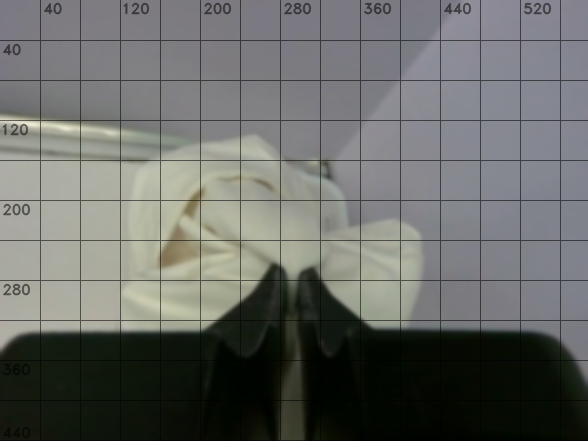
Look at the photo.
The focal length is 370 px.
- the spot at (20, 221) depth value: 454 millimetres.
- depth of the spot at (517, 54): 354 millimetres.
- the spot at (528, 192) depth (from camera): 346 millimetres.
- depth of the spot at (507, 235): 366 millimetres.
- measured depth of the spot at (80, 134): 523 millimetres.
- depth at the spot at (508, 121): 364 millimetres.
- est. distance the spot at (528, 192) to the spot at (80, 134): 569 millimetres.
